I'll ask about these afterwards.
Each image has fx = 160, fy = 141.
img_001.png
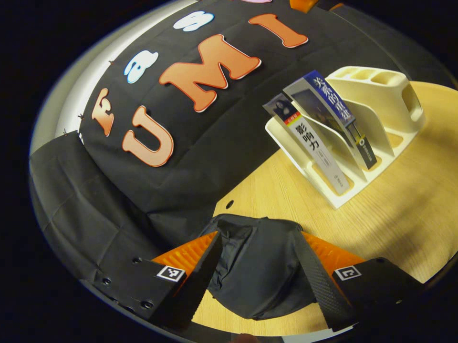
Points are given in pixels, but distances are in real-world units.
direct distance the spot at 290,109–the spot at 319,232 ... 265 millimeters
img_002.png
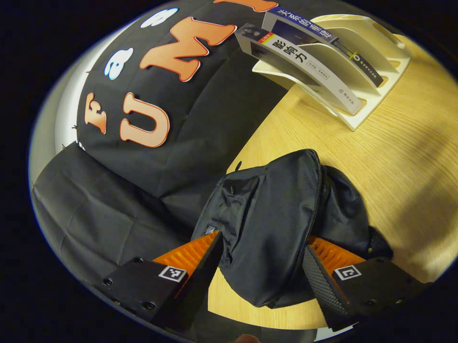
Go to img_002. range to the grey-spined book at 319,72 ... 148 millimeters
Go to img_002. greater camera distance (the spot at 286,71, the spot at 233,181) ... the spot at 233,181
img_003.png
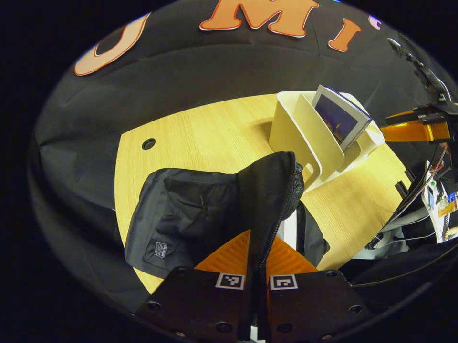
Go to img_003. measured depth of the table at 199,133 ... 533 millimeters
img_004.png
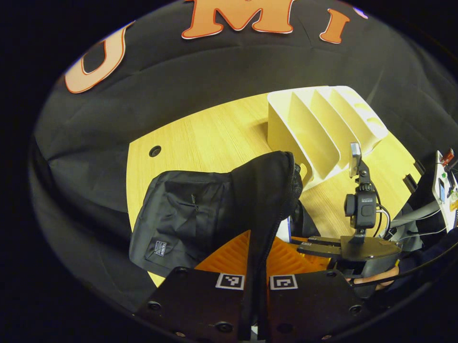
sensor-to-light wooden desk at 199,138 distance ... 556 millimeters
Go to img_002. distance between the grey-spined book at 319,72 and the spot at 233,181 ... 346 millimeters
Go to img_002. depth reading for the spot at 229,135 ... 748 millimeters
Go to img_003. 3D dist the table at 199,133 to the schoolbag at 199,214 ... 340 millimeters
